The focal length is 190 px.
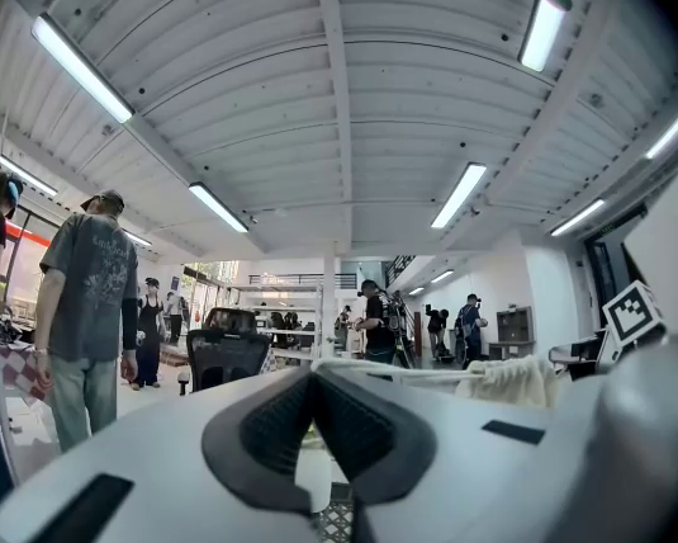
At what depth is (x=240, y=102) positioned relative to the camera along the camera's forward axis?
1193 mm

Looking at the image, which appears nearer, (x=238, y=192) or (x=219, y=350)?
(x=219, y=350)

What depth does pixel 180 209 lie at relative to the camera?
2448 millimetres

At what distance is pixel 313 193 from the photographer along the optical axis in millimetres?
2500

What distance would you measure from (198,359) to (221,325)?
0.257 m

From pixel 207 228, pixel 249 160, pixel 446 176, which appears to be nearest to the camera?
pixel 249 160

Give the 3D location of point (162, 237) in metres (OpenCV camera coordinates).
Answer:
(-3.574, -0.717, 2.897)

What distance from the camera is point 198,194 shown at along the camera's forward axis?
1752 mm

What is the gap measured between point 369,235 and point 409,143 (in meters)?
2.037

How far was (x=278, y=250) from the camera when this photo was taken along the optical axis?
4.015 meters

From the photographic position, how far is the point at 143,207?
217.1 centimetres

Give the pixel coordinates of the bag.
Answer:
[517, 379]

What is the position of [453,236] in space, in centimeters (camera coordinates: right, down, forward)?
(219.2, -65.9, 343.2)

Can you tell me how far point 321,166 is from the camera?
2061 millimetres

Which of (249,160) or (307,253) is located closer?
(249,160)

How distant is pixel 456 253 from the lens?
3.919m

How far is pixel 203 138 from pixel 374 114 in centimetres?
172.4

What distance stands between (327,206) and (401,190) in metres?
1.072
